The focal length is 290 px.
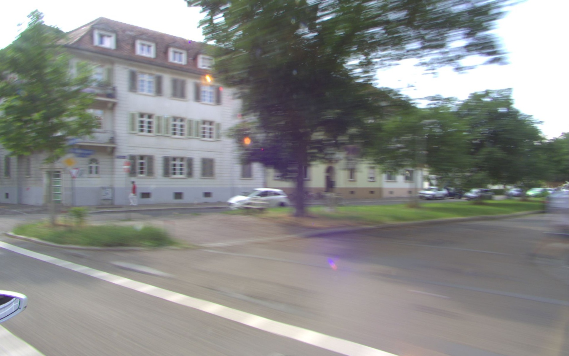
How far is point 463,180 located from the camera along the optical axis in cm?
2289

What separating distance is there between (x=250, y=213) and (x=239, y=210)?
163 centimetres

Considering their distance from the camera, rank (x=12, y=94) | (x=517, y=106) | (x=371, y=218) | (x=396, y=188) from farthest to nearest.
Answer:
(x=396, y=188) → (x=517, y=106) → (x=371, y=218) → (x=12, y=94)

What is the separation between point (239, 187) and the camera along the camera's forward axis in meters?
28.3

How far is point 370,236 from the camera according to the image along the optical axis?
29.8ft

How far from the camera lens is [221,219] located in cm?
1262

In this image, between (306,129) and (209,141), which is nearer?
(306,129)

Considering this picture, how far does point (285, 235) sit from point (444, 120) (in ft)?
48.9

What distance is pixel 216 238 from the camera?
8.92 metres

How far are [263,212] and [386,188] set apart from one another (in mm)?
28843

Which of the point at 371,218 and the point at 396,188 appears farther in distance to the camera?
the point at 396,188

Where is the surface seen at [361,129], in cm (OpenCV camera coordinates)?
(354, -239, 1338)

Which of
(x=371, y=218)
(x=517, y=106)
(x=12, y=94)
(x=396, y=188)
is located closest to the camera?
(x=12, y=94)

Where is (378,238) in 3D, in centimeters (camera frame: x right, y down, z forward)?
(284, 160, 885)

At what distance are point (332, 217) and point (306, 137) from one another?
3460 millimetres

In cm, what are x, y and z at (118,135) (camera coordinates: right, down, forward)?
(-1302, -364, 2276)

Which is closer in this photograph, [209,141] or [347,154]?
[347,154]

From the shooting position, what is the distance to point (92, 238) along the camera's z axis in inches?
306

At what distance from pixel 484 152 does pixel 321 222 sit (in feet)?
54.4

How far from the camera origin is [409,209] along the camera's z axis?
17.6 m

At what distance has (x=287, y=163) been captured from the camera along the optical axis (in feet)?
41.7

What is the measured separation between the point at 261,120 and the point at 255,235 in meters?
4.26

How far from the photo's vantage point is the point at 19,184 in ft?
74.9
